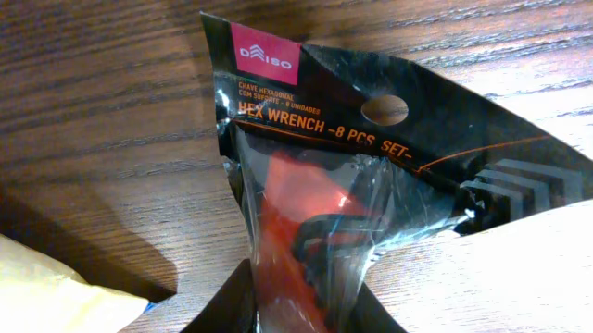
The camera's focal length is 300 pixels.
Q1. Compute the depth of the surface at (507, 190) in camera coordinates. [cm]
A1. About 8.9 centimeters

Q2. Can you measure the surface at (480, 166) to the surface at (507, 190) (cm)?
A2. About 1.3 centimeters

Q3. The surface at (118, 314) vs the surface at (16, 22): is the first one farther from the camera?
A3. Yes

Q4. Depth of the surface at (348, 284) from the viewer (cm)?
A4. About 7.4 centimeters

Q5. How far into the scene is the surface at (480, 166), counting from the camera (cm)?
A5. About 8.6 centimeters

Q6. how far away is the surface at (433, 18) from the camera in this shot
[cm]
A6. About 7.4 centimeters

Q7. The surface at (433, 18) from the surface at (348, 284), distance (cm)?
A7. About 6.9 centimeters

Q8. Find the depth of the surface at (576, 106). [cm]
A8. About 8.4 centimeters

